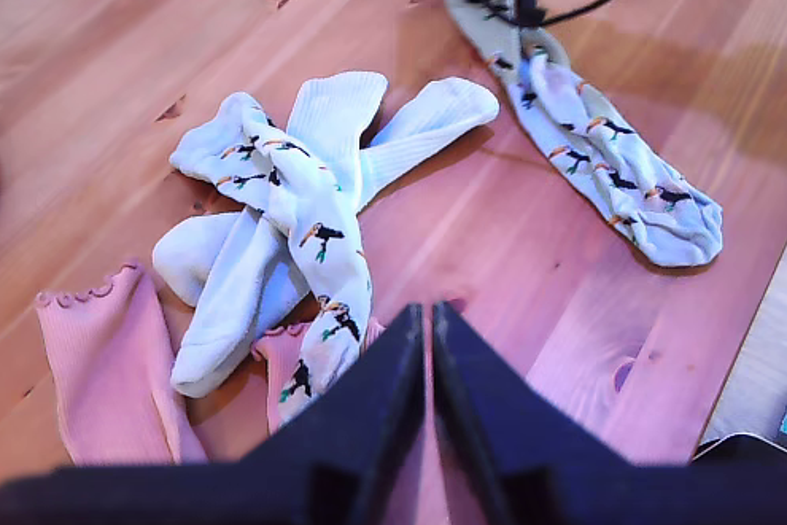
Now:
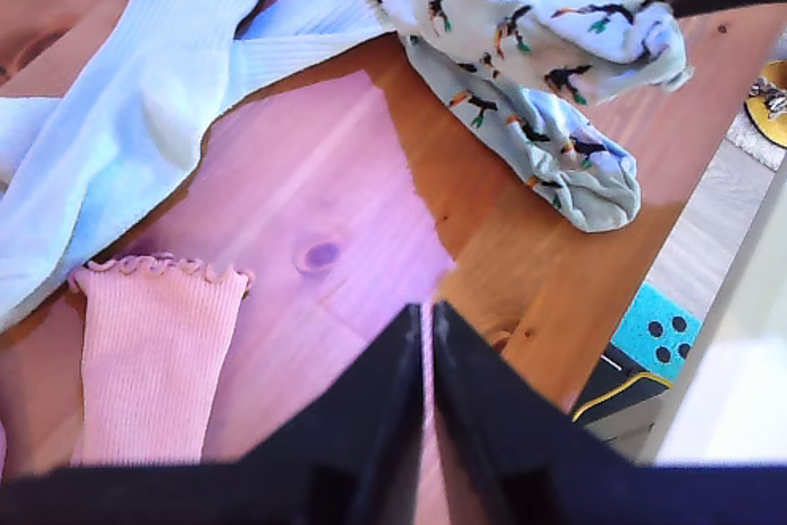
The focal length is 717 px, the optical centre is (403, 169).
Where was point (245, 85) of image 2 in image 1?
[375, 183]
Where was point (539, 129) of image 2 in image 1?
[626, 176]
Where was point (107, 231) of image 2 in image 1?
[281, 307]
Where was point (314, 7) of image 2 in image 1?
[421, 112]
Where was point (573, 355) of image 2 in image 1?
[701, 372]
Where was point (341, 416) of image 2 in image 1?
on the gripper
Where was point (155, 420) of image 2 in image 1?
hidden
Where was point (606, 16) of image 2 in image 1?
moved
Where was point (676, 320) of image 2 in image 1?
out of view
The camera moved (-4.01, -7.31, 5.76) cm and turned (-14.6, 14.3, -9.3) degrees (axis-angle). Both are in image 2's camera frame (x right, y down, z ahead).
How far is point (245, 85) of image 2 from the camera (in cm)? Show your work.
In image 1: (375, 183)
Lens distortion: small
Corrected for the turn = (375, 183) rotated by (14.6, -14.3, 9.3) degrees = (200, -27)
Disparity in y = -27 - 85 = -112 px
Pixels from centre = -27 - 169 = -196 px
Depth = (focal length × move down - pixels from centre × move ahead) / disparity = (717 × (-7.31) - (-196) × 5.76) / (-112) = (-5241.27 - (-1128.96)) / (-112) = -4112.31 / (-112) = 36.7 cm
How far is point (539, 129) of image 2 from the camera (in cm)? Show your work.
In image 1: (626, 176)
Lens distortion: small
Corrected for the turn = (626, 176) rotated by (14.6, -14.3, 9.3) degrees = (454, 15)
Disparity in y = 15 - 129 = -114 px
Pixels from centre = 15 - 169 = -154 px
Depth = (focal length × move down - pixels from centre × move ahead) / disparity = (717 × (-7.31) - (-154) × 5.76) / (-114) = (-5241.27 - (-887.04)) / (-114) = -4354.23 / (-114) = 38.2 cm
